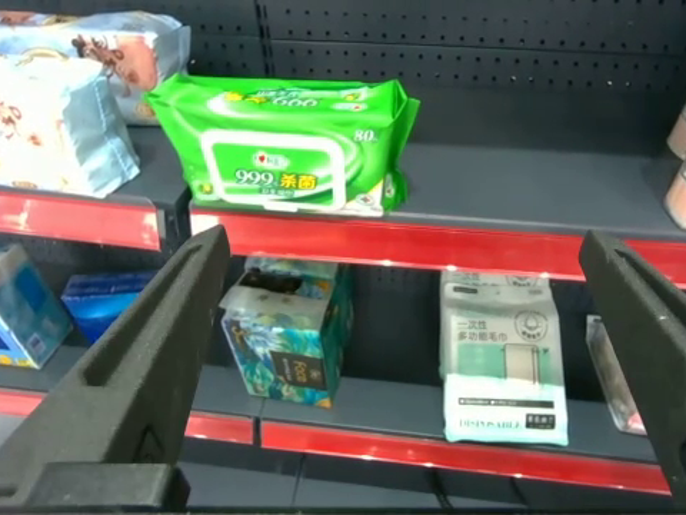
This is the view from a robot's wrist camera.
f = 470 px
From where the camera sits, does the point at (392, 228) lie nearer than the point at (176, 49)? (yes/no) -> yes
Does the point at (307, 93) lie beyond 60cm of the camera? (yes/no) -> no
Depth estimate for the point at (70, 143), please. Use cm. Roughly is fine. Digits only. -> 41
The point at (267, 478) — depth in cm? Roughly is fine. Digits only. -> 93
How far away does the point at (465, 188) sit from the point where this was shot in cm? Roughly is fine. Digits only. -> 44
